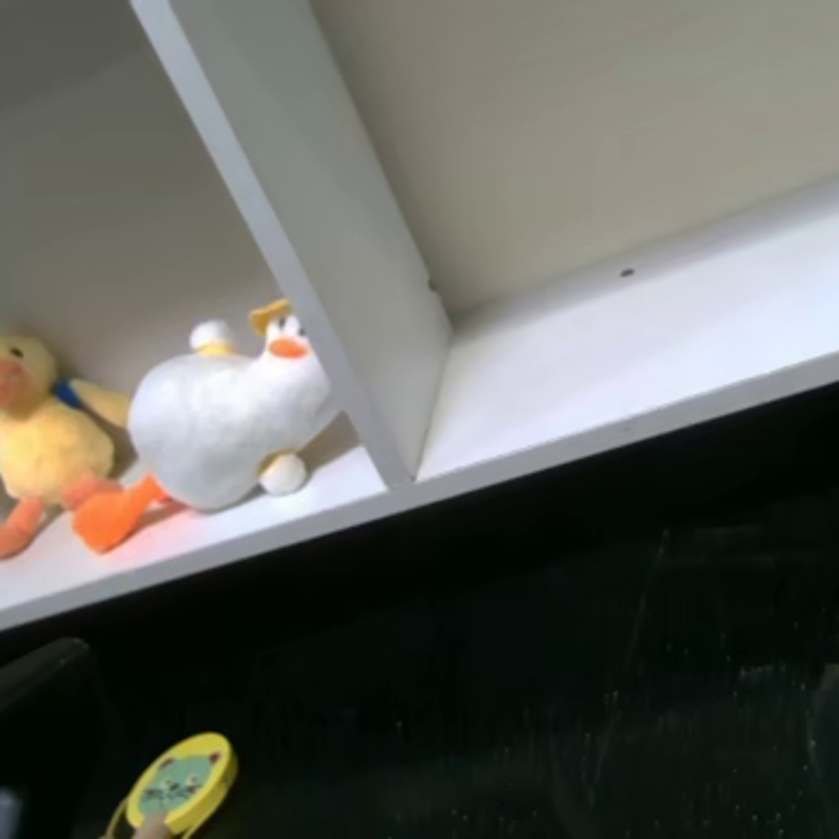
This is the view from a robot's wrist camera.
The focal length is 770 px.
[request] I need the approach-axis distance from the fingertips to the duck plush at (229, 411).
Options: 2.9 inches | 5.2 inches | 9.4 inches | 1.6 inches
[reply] 9.4 inches
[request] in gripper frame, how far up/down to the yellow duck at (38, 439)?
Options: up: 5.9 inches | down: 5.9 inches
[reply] down: 5.9 inches
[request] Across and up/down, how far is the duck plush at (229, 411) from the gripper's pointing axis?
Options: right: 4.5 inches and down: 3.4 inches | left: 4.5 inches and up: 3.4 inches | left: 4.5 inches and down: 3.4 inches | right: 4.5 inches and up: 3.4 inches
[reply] left: 4.5 inches and down: 3.4 inches
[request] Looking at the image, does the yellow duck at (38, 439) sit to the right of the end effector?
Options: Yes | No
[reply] No
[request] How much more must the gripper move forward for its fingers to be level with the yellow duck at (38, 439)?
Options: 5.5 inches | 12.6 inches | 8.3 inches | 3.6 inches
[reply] 12.6 inches
